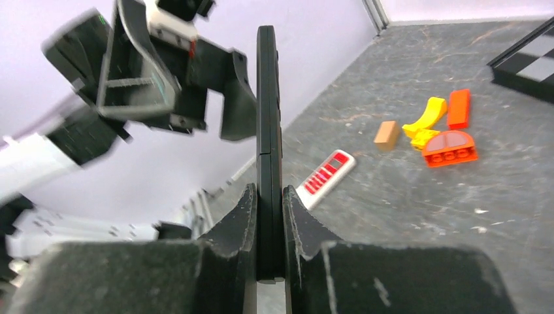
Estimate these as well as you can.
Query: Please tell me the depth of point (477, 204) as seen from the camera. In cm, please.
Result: Approximately 35.3 centimetres.
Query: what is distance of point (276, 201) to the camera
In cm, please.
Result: The camera is 12.3 centimetres from point (276, 201).
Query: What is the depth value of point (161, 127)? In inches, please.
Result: 10.3 inches from the camera.
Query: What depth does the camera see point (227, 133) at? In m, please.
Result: That's 0.291 metres.
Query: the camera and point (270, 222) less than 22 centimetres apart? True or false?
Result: True.
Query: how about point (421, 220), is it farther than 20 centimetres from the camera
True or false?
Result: True.
